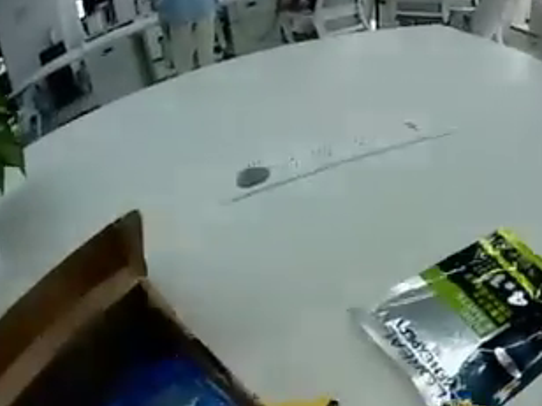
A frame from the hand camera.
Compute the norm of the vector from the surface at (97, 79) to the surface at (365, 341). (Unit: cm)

304.5 cm

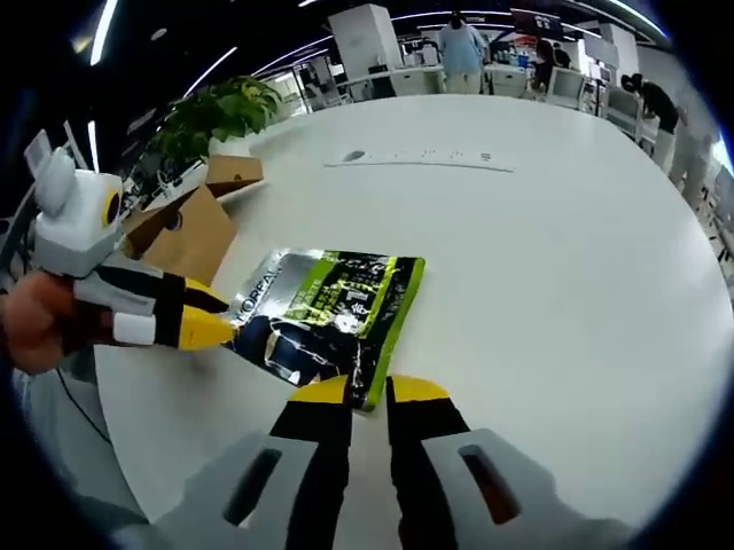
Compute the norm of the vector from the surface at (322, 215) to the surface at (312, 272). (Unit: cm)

9.0 cm

